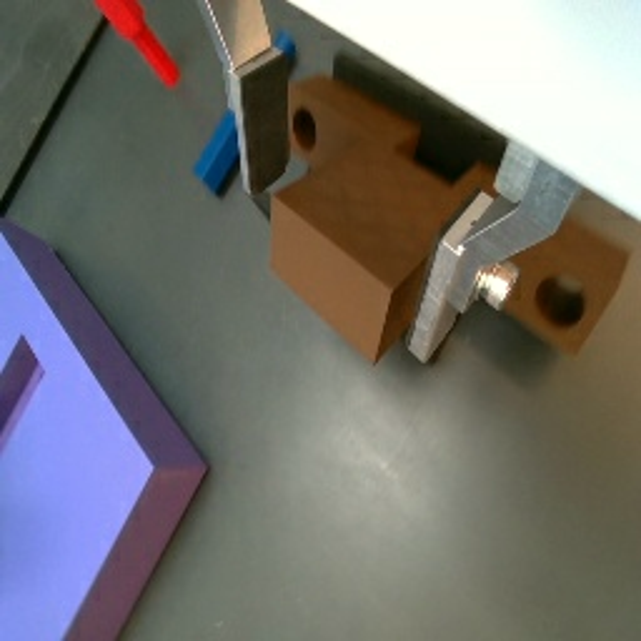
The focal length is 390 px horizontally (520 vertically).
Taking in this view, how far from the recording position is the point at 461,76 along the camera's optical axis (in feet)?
0.230

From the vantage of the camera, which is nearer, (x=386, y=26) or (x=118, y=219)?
(x=386, y=26)

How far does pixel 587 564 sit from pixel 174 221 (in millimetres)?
301

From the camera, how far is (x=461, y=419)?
8.20 inches

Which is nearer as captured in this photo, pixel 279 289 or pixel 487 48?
pixel 487 48

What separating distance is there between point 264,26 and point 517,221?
0.350 ft

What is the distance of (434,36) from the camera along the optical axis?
0.071m

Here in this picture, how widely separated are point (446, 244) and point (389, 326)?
0.047m

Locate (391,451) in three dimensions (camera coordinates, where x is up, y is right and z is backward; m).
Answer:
(-0.053, 0.044, -0.217)

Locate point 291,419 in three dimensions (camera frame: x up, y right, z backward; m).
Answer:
(-0.044, -0.013, -0.241)

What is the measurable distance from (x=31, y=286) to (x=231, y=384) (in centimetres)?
14.6

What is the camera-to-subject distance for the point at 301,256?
16.2cm

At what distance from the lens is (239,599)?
231 mm

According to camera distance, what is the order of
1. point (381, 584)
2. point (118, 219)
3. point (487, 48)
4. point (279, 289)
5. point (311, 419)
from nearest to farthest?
point (487, 48) < point (381, 584) < point (311, 419) < point (279, 289) < point (118, 219)

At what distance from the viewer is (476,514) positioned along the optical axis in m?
0.197

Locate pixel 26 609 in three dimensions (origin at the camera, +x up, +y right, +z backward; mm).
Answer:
(-119, -159, -216)

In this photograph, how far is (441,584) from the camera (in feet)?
0.645

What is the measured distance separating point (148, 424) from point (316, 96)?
6.88 inches

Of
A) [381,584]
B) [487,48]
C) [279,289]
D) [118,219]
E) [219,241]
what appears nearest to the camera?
[487,48]

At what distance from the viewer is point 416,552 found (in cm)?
20.3

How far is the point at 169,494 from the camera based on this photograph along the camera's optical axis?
22.6 centimetres

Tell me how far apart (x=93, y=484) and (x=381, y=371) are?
0.168m

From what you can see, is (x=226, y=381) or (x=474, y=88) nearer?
(x=474, y=88)
